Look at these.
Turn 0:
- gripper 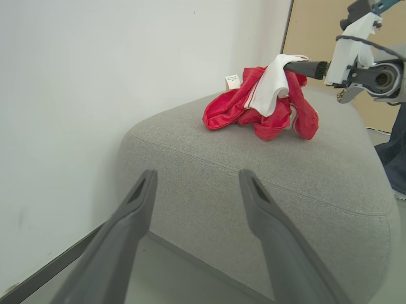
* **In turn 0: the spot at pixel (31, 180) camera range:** 363 millimeters
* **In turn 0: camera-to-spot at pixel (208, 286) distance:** 480 millimeters
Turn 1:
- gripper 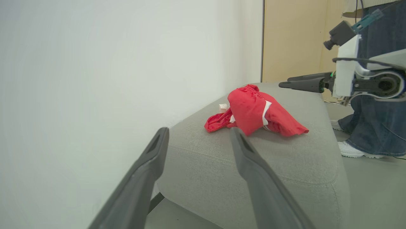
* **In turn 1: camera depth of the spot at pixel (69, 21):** 316 millimeters
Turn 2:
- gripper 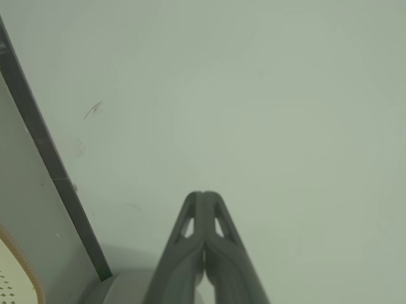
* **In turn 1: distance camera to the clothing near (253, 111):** 340 millimeters
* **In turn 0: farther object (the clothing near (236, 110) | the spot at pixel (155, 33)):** the spot at pixel (155, 33)
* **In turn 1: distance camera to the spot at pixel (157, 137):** 87 millimeters
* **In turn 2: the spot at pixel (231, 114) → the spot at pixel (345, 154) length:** 238 millimeters
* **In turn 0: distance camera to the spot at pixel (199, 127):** 415 millimeters
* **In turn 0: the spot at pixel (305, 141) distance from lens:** 376 millimeters
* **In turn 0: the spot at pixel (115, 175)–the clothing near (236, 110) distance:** 308 millimeters
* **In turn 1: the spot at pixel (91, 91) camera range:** 382 millimeters
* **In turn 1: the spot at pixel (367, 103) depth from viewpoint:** 720 millimeters
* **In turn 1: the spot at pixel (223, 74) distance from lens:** 972 millimeters
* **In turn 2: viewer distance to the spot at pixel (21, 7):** 533 millimeters
